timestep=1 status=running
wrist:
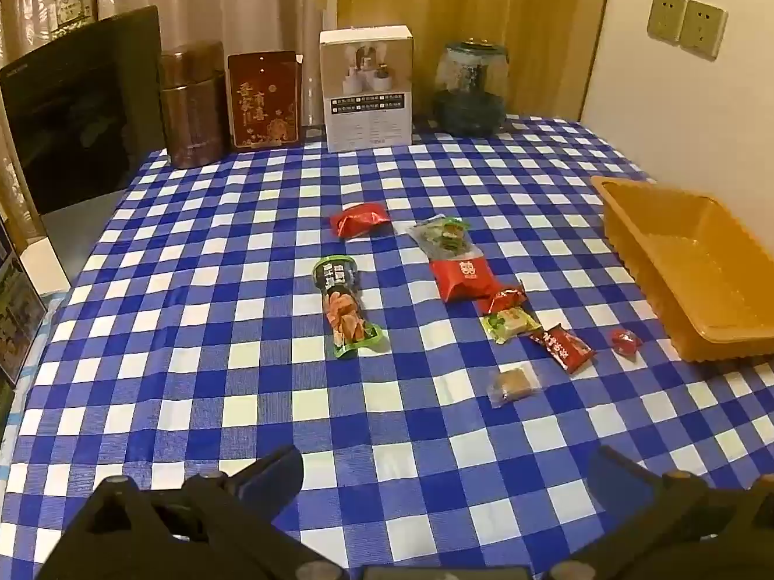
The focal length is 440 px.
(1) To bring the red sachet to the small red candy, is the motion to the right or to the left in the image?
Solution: right
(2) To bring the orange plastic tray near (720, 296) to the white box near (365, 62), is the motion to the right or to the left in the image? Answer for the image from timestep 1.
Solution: left
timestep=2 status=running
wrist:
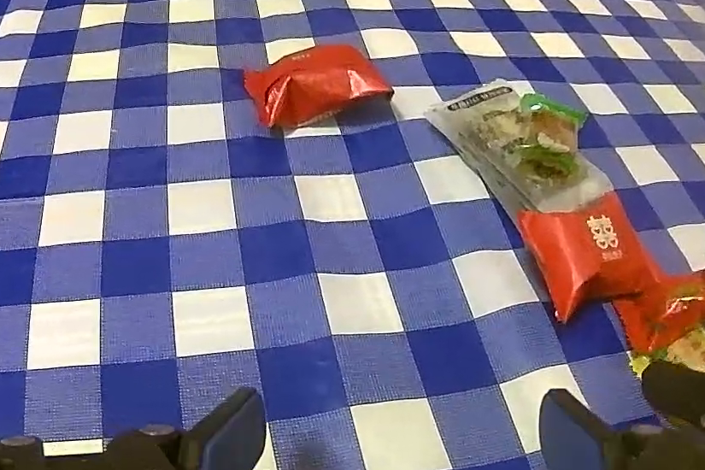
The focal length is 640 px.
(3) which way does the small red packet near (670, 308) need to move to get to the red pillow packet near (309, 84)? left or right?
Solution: left
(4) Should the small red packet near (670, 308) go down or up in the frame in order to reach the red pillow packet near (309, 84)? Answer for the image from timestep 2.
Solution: up
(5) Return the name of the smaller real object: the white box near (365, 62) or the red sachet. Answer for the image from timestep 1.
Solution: red sachet
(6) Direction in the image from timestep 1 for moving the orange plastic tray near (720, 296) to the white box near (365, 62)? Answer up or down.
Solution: up
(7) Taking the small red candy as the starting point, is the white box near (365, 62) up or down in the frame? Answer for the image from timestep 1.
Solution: up
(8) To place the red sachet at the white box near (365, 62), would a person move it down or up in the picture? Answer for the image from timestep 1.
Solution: up
